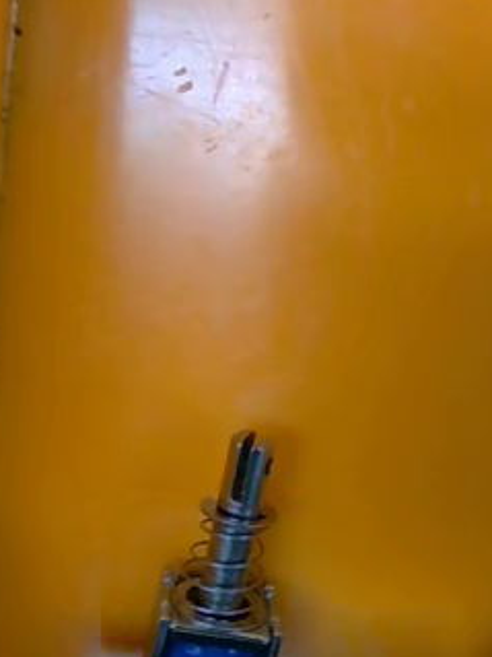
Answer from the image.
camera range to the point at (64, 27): 10.4 cm
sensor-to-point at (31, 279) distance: 11.0 cm
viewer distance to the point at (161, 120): 10.4 cm
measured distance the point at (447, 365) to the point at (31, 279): 5.7 cm
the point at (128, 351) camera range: 11.0 cm
